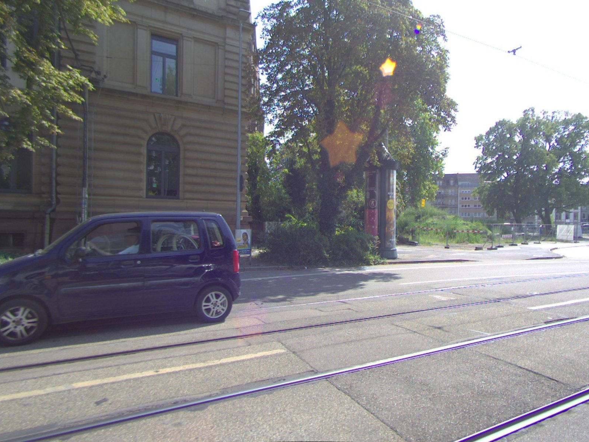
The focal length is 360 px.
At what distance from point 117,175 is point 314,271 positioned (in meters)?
10.7

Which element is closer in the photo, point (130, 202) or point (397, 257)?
point (397, 257)

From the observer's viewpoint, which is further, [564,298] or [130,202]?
[130,202]

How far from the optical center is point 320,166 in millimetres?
15132

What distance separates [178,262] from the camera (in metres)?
5.32

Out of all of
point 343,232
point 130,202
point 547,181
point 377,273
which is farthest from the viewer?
point 547,181

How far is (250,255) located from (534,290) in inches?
248

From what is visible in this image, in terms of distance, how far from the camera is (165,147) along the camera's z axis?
58.4ft

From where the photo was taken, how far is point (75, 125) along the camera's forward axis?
15.8 metres

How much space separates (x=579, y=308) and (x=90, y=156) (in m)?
17.4

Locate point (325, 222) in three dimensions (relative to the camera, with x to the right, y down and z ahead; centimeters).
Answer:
(128, 7, 1498)

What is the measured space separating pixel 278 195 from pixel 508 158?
47.9m

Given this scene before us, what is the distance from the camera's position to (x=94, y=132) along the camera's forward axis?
16.1m

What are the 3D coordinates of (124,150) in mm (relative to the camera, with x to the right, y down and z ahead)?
(-7612, -3017, 16663)

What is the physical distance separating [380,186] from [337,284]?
9022 millimetres

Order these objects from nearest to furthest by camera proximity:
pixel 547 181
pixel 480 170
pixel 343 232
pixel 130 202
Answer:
pixel 343 232
pixel 130 202
pixel 547 181
pixel 480 170

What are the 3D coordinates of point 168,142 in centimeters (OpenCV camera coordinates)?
(-606, -362, 1785)

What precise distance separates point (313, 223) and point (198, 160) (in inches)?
263

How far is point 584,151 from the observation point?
58903mm

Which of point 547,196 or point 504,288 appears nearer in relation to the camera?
point 504,288

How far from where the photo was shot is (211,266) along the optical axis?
552cm

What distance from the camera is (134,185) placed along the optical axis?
16.9m

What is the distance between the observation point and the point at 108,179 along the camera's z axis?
53.7ft
